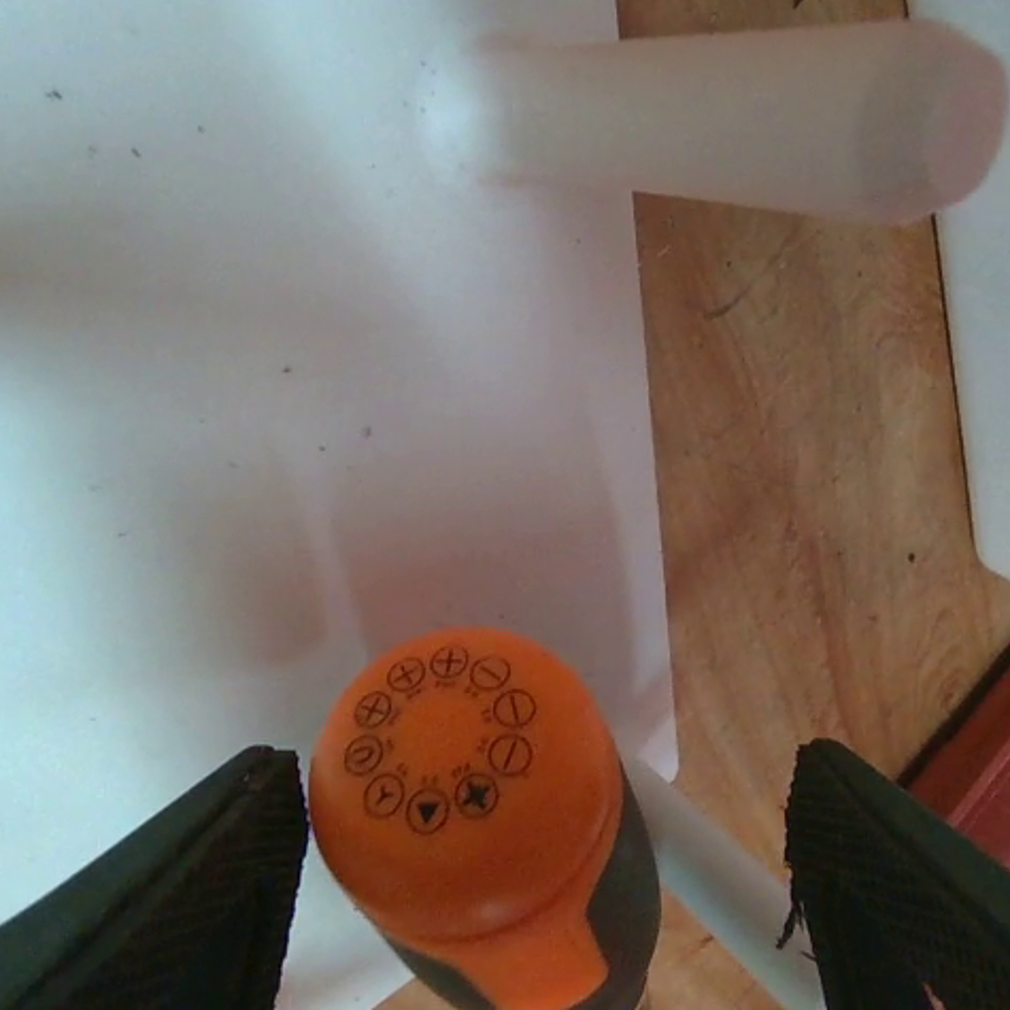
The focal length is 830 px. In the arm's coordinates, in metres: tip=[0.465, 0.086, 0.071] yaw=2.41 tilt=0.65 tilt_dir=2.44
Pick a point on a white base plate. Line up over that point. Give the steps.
White base plate: at (245, 402)
Going straight down, the gripper lands at: (547, 780)
Offset right in the image ≈ -0.016 m
Offset up in the image ≈ 0.041 m
Image right, in the arm's axes = (cos(yaw), sin(yaw)) = (cos(2.41), sin(2.41)) = (-0.744, 0.668)
Image up, in the arm's axes = (-sin(yaw), cos(yaw)) = (-0.668, -0.744)
Move = offset right × image right + offset up × image up = -0.016 × (-0.744, 0.668) + 0.041 × (-0.668, -0.744) = (-0.015, -0.041) m
Target = tip + move = (0.465, 0.086) + (-0.015, -0.041) = (0.450, 0.045) m
Length of the move = √((-0.015)² + (-0.041)²) = 0.044 m
Lined up already (within 0.02 m)? 0.044 ≥ 0.02, so no
